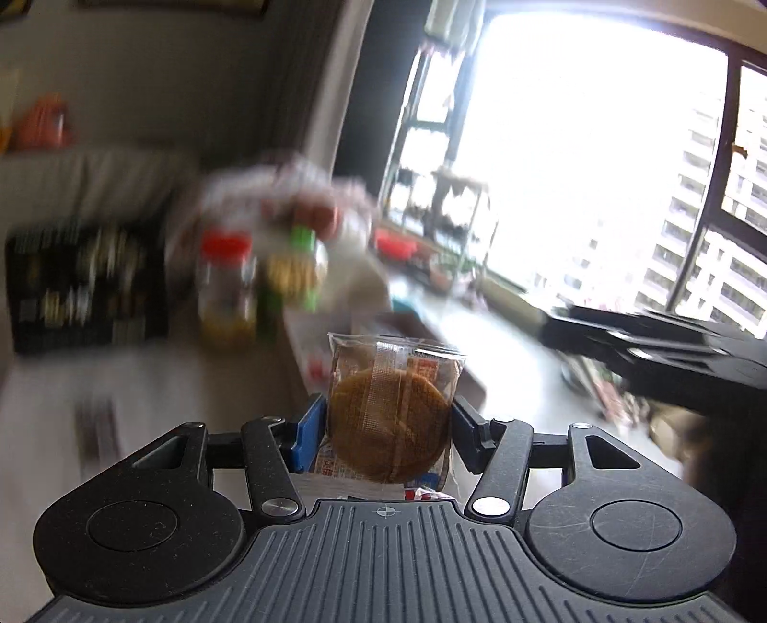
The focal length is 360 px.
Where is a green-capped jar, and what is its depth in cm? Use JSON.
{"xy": [297, 273], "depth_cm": 46.3}
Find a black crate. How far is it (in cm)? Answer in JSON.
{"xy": [86, 292], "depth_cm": 32.8}
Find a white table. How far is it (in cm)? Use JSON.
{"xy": [143, 392], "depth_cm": 32.9}
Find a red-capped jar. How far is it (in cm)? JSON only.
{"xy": [225, 287], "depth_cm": 41.1}
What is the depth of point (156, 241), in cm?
38.6
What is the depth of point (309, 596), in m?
0.04
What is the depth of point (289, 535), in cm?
5.2
